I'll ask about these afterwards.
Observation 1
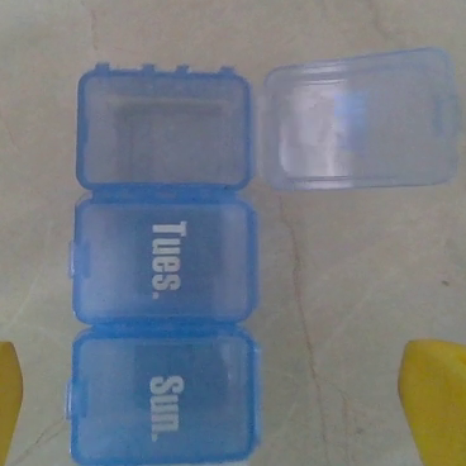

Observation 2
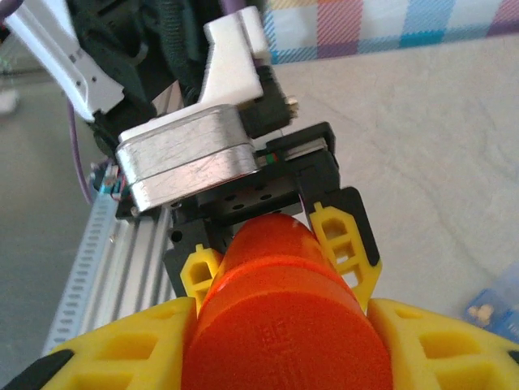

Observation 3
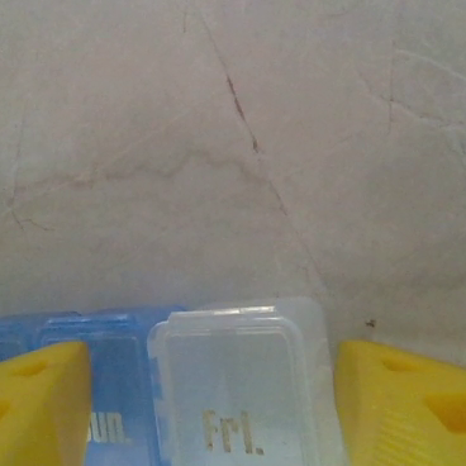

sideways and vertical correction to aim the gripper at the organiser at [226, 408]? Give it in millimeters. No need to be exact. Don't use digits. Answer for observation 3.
Right two millimetres, down three millimetres.

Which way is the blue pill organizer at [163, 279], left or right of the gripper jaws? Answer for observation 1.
Left.

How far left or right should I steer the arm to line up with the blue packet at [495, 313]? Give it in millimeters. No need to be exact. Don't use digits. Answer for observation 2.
Right two hundred fifty-two millimetres.

